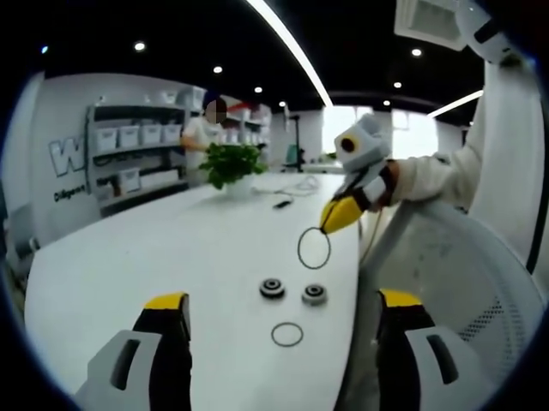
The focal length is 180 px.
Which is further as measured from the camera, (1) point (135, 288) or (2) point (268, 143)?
(2) point (268, 143)

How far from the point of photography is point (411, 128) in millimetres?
3972

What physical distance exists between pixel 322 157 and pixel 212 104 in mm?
3540

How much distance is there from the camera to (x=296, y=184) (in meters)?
1.344

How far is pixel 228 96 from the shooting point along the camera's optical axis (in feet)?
11.664

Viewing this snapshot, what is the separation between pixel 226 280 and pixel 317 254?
0.219 meters

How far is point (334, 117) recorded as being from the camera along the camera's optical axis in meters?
4.865

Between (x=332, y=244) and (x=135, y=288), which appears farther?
(x=332, y=244)

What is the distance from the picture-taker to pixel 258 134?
14.418 feet

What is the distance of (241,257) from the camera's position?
41.8cm

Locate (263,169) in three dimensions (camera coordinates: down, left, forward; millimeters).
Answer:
(-213, 82, 922)

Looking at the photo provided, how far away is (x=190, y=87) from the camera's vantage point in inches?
83.96

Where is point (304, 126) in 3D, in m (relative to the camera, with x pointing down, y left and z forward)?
(-2.634, -0.764, 5.253)

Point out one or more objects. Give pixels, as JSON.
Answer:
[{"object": "thin black rubber ring", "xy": [302, 248]}]

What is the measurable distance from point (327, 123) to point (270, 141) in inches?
72.34

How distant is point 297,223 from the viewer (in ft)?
2.049

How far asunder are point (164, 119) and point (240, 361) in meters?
3.169

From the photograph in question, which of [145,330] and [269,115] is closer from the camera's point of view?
[145,330]
